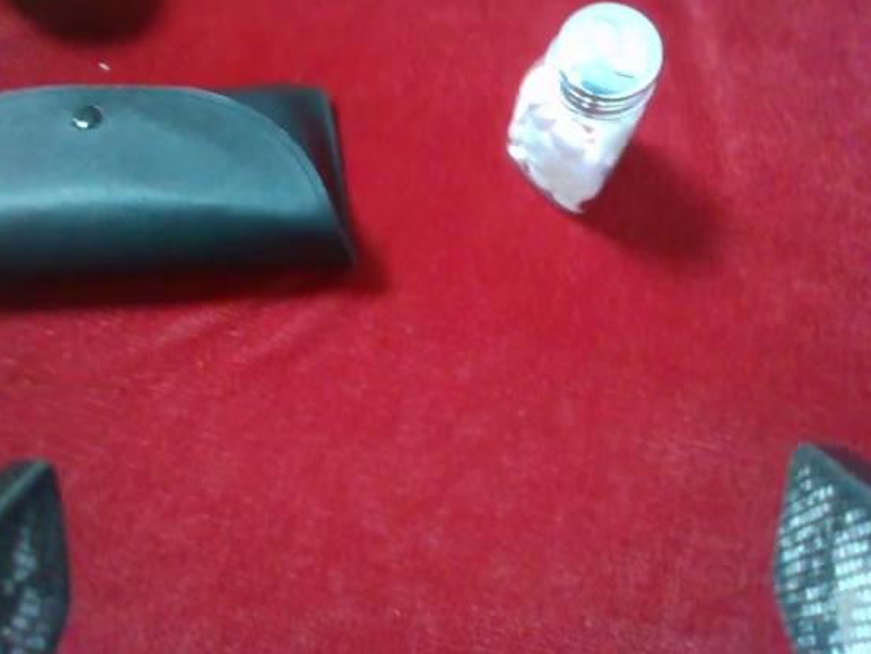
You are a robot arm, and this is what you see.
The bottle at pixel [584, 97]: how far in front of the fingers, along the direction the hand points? 0.18 m ahead.
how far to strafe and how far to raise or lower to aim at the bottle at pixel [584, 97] Translate 0.06 m to the right and 0.01 m up.
